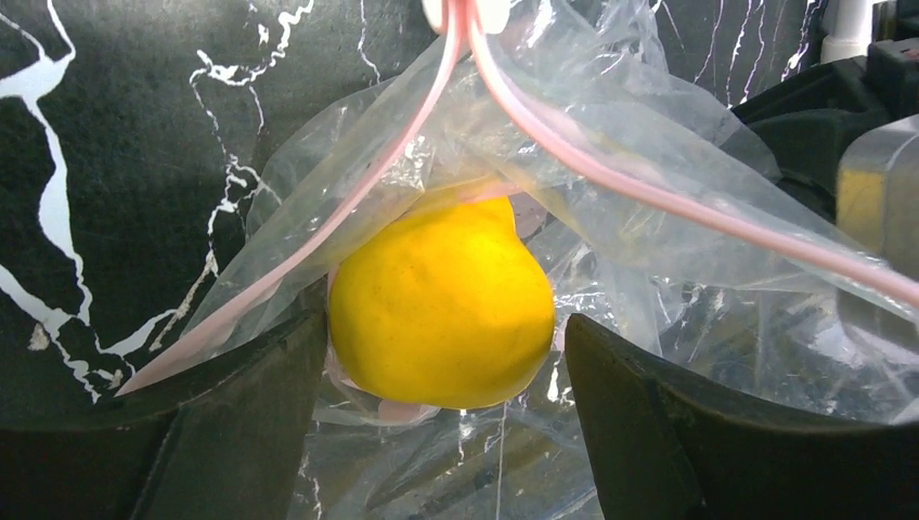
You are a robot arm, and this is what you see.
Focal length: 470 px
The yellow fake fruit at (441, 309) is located 0.6 in from the end effector's fingertips.
